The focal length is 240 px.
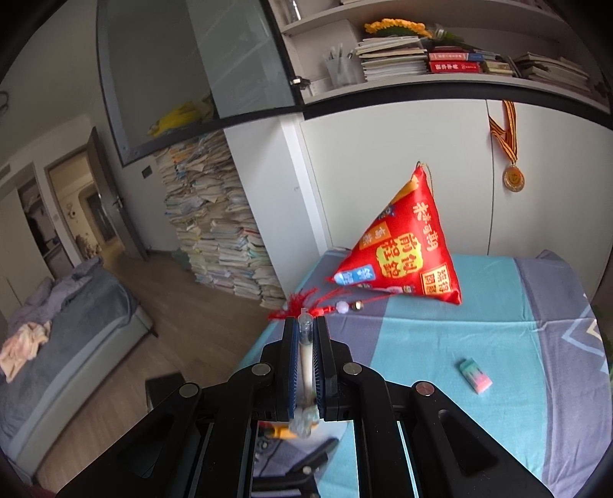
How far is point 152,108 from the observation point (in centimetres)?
29.0

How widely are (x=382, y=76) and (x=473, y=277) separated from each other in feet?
1.799

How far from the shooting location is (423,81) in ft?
1.298

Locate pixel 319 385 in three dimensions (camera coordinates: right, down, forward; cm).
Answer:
(0.5, 4.4, 7.6)

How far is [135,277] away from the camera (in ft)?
7.396

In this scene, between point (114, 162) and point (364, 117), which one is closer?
point (364, 117)

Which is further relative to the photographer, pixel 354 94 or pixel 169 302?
pixel 169 302

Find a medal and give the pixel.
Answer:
[514,178]

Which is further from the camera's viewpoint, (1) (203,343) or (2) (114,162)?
(2) (114,162)

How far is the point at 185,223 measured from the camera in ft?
4.371

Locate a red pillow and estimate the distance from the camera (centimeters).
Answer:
[402,253], 30.1 centimeters

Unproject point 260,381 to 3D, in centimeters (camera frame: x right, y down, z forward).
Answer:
(-1.5, 4.0, 7.1)

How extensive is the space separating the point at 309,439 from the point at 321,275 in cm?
31.7

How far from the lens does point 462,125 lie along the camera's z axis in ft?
1.319

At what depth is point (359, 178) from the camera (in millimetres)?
631

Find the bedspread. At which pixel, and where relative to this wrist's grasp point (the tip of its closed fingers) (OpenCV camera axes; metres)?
[440,336], offset (0.186, 0.066, 0.145)

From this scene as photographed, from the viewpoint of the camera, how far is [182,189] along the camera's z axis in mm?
1153

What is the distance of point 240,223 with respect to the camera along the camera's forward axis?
3.467ft

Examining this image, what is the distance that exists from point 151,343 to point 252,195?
1179 millimetres

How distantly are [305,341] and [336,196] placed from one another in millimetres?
637
